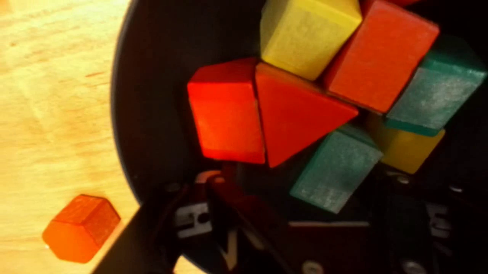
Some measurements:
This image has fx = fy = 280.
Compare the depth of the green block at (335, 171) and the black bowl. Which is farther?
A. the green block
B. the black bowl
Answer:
A. the green block
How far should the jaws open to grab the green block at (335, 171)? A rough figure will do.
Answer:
1 in.
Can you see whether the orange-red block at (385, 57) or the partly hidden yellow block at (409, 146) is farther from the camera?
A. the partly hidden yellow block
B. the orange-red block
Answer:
A. the partly hidden yellow block
